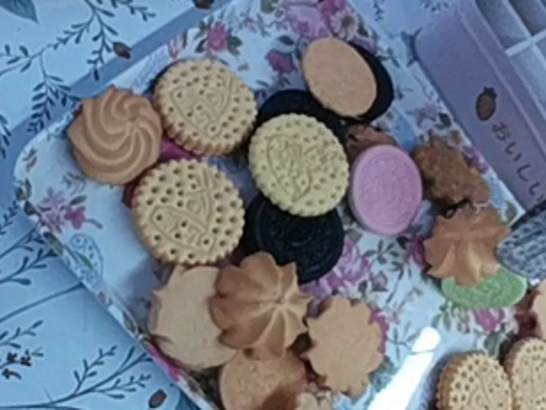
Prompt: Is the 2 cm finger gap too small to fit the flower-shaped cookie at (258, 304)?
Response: Yes.

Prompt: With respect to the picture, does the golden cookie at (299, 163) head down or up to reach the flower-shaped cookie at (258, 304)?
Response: Down.

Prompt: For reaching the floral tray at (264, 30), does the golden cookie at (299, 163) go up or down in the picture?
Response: Up.

